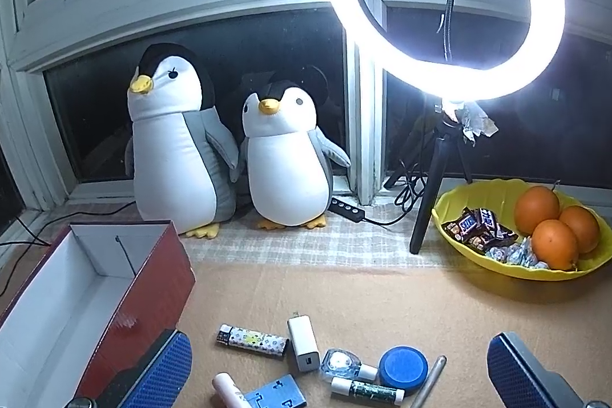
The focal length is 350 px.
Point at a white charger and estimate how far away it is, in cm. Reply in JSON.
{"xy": [302, 344], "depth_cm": 33.5}
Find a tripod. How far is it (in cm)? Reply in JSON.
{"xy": [426, 204], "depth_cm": 46.5}
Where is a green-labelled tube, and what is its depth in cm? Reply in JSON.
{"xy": [368, 392], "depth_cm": 30.9}
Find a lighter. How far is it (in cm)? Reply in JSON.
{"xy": [253, 340], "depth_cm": 36.5}
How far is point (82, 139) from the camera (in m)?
0.61
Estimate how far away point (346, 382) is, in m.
0.32
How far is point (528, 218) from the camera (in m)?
0.47
